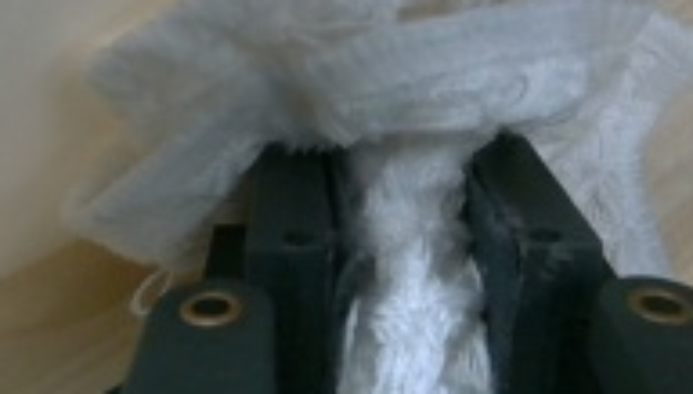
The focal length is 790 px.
Q1. What's the depth of the surface at (554, 319) in this frame? Reply in plain English.
A1. Roughly 7.7 centimetres from the viewpoint.

Q2. Tell me the distance from the viewpoint to the white cloth at (427, 218). Reply in plain English.
A2. About 8.9 centimetres from the camera.

Q3. Tell me how far into the scene the surface at (294, 254) sits, measured from the camera. Reply in plain English.
A3. 7.6 centimetres from the camera.

Q4. Tell me the distance between the surface at (449, 182) and the surface at (294, 254). Reply in plain English.
A4. That's roughly 2.4 centimetres.

Q5. the depth at the surface at (395, 319)? Reply in plain English.
A5. Roughly 8.3 centimetres.

